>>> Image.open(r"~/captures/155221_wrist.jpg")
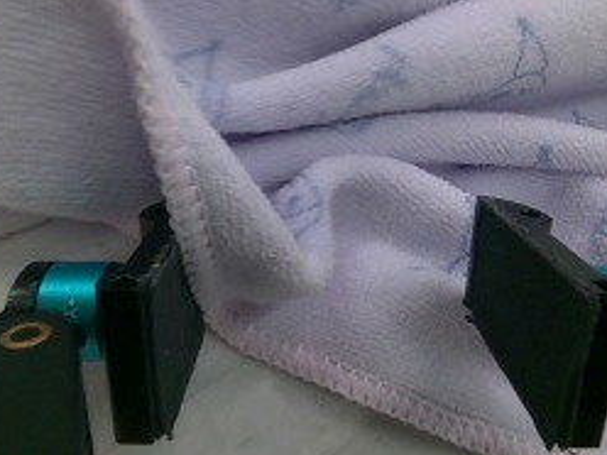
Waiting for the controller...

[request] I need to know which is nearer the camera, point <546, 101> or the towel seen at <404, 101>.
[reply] That's the towel seen at <404, 101>.
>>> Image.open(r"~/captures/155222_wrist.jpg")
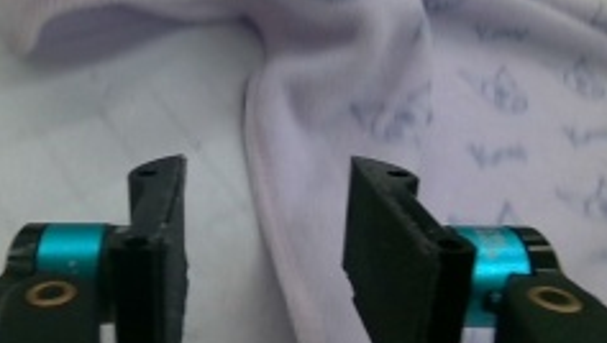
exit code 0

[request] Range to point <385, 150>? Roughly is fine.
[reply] Roughly 19 cm.
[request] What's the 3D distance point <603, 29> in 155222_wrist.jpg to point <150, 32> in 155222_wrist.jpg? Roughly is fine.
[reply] It's about 23 cm.
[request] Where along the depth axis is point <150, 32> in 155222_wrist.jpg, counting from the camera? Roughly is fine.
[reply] Estimated at 19 cm.
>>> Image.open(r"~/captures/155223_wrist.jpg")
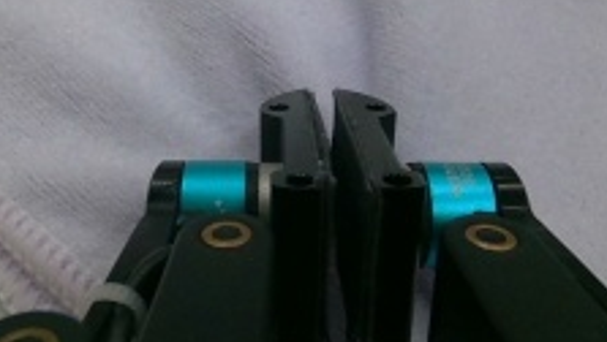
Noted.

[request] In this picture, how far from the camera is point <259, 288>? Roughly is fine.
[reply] About 6 cm.
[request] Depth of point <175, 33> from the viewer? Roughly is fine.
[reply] The depth is 11 cm.
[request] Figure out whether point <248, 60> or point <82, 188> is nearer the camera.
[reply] Point <82, 188>, by the look of it.
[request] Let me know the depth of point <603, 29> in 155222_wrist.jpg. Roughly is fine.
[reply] 30 cm from the camera.
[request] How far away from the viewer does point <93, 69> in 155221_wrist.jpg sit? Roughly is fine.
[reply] I'd estimate 8 cm.
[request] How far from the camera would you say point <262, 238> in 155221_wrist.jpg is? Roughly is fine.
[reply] It's 8 cm away.
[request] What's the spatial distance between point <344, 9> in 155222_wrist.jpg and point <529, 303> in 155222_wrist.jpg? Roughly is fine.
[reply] Just about 14 cm.
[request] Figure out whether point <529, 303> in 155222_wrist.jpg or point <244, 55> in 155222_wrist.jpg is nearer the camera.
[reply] Point <529, 303> in 155222_wrist.jpg sits closer.
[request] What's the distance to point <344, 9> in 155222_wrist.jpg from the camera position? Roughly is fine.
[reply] About 19 cm from the camera.
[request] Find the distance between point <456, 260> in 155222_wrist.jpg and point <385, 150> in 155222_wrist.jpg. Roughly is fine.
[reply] 12 cm
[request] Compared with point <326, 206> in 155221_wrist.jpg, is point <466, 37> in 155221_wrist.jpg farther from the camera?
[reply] Yes.
